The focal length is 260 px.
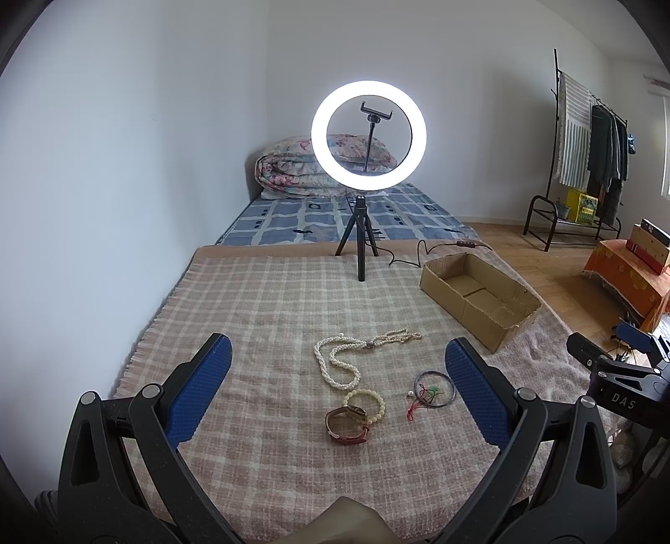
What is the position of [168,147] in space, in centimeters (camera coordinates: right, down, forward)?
(-43.3, -29.9, 51.4)

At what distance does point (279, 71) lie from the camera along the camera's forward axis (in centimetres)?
137.5

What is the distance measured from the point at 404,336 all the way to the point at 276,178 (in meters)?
1.08

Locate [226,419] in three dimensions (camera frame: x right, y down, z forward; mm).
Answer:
(-158, 225, 301)

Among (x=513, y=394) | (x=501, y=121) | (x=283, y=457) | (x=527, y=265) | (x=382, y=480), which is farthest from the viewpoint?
(x=501, y=121)

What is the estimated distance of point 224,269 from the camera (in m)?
0.66

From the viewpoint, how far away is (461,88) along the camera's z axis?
4.683 ft

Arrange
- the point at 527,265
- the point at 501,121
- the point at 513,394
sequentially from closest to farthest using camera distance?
the point at 513,394 < the point at 527,265 < the point at 501,121

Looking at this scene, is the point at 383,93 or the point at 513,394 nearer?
the point at 513,394

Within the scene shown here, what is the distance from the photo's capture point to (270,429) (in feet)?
0.98

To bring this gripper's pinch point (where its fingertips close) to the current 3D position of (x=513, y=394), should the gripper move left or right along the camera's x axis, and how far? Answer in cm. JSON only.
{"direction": "right", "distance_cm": 5.8}

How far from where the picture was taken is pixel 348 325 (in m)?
0.49

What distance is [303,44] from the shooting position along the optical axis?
128.0 centimetres

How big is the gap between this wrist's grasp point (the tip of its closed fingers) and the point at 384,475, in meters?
0.26

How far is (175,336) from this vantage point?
0.43m

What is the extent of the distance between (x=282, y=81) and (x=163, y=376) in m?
1.80

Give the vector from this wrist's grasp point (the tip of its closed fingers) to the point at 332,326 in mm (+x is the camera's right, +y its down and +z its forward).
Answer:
(-7, 85, 357)

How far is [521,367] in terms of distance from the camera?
358 millimetres

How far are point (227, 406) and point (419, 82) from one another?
2013mm

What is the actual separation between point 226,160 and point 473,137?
68.98 inches

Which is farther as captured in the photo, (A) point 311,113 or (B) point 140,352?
(A) point 311,113

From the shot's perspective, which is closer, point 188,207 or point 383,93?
point 383,93

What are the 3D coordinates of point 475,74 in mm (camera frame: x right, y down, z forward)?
(1068, -1450, 1353)

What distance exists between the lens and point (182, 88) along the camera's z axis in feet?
1.67

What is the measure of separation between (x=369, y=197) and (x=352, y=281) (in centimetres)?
84.3

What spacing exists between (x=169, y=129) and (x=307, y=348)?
24.85 inches

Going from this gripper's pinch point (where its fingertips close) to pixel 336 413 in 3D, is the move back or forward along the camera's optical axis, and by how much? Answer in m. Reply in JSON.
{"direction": "forward", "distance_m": 0.191}
